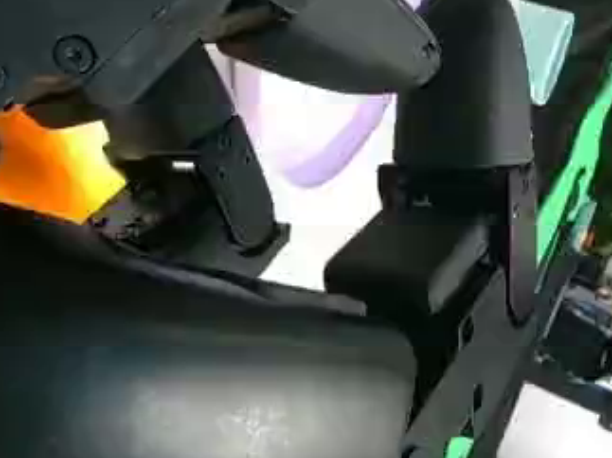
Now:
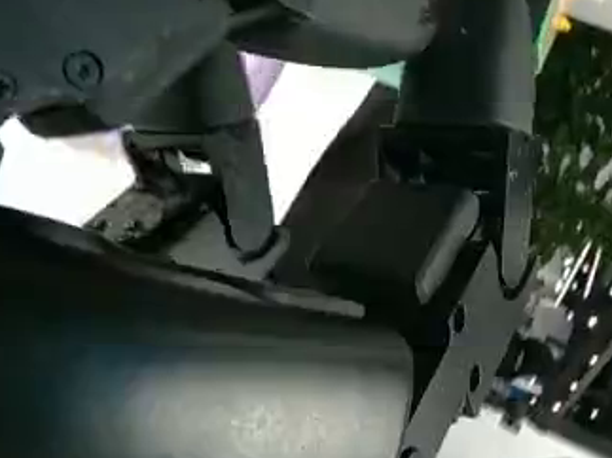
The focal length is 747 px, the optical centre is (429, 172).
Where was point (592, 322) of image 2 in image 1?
out of view
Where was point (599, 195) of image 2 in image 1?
out of view
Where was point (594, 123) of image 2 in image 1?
out of view
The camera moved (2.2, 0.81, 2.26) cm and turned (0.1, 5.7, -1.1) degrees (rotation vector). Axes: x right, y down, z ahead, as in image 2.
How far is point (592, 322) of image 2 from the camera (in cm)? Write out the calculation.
Same point in image 1: out of view, so can't triangulate
Estimated depth: about 536.1 cm
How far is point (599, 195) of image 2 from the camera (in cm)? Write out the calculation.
Same point in image 1: out of view, so can't triangulate
Estimated depth: about 434.0 cm
